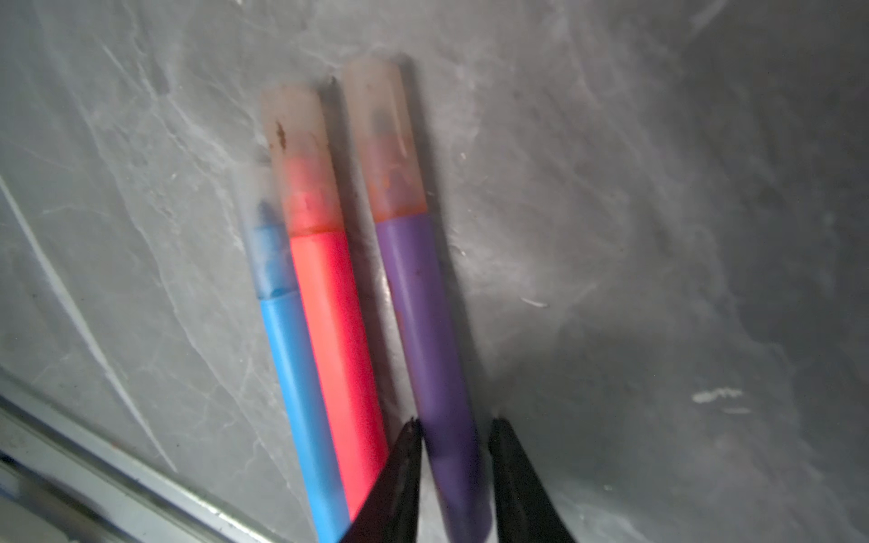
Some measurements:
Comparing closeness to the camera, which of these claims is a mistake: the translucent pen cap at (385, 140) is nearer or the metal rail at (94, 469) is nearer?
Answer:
the metal rail is nearer
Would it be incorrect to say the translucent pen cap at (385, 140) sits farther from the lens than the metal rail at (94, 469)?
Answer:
yes
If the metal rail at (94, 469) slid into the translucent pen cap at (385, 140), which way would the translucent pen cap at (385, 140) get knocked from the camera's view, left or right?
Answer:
right
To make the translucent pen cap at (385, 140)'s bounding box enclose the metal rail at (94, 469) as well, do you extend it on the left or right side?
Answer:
left
